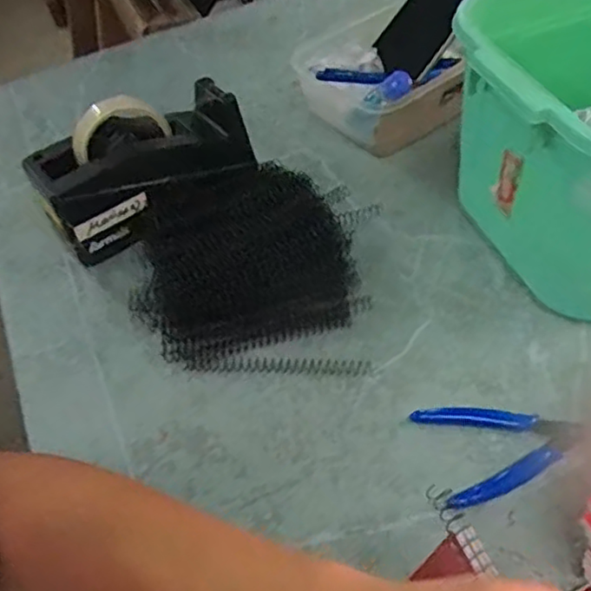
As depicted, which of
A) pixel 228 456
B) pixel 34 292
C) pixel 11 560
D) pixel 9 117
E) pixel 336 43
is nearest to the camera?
pixel 11 560

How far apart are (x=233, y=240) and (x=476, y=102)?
0.237m

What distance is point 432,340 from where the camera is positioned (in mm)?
532

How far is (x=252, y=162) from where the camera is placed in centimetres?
67.7

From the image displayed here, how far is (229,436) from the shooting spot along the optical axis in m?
0.505

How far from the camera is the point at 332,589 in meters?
0.252

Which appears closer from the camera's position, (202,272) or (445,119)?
(202,272)

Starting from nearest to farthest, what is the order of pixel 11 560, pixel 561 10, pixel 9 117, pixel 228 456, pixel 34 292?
pixel 11 560 → pixel 228 456 → pixel 561 10 → pixel 34 292 → pixel 9 117

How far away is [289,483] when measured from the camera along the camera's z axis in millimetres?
471

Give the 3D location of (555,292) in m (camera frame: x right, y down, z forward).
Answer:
(0.215, -0.003, 0.529)

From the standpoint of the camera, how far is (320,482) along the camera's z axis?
0.466 metres

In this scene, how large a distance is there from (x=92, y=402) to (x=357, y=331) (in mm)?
232

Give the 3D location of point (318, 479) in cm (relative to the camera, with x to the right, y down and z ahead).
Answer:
(1.7, 13.2, 46.9)

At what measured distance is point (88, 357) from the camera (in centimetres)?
58.1

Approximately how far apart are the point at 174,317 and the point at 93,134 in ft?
0.627

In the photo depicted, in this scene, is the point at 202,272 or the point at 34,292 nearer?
the point at 202,272

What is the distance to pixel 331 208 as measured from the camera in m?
0.611

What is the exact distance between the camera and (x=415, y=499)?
17.50 inches

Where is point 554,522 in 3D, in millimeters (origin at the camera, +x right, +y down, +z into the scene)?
(172, 151, 431)

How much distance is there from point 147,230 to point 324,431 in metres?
0.283

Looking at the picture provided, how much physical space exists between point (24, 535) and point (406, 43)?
0.654m

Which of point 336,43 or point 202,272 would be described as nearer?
point 202,272

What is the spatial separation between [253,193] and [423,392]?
262 millimetres
